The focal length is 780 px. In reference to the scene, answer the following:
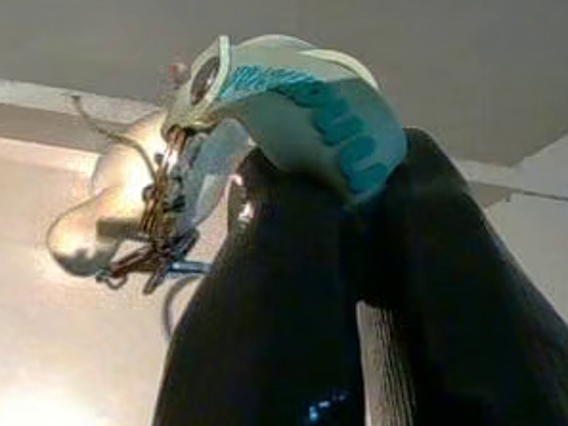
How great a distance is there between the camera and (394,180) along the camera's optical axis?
0.079 metres

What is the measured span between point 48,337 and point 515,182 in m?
0.416

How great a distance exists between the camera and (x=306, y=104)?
0.076 m

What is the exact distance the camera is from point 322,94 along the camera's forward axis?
76 millimetres

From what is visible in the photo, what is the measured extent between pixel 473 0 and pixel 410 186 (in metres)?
0.348

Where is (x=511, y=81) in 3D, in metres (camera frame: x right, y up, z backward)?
(0.145, 0.084, -0.488)

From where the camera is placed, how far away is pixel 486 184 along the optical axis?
671mm

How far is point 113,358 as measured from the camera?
65.5 cm

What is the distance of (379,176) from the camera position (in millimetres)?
78

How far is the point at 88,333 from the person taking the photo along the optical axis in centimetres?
65.6

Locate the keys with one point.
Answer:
(161, 211)

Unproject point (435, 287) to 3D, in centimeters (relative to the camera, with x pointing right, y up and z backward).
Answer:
(1.3, -0.6, -6.8)

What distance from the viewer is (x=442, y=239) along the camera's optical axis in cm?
7.1
